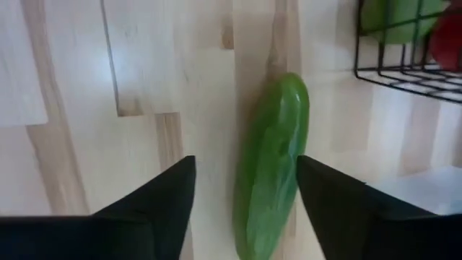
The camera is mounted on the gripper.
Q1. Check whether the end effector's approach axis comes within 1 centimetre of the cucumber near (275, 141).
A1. no

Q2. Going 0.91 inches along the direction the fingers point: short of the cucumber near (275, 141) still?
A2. yes

